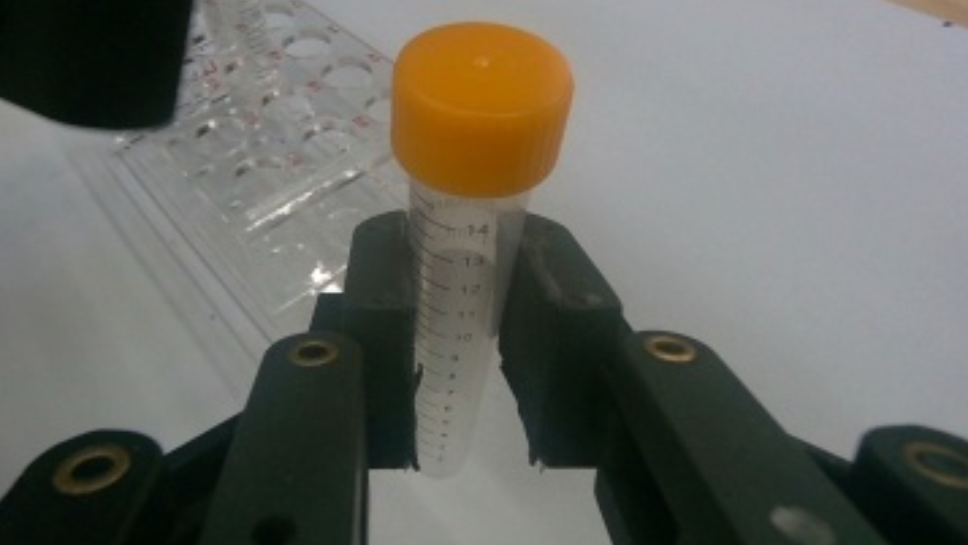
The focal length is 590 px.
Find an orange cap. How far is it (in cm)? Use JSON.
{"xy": [484, 85], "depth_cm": 5.6}
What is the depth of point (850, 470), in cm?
6.2
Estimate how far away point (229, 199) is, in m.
0.16
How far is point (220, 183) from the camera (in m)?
0.17
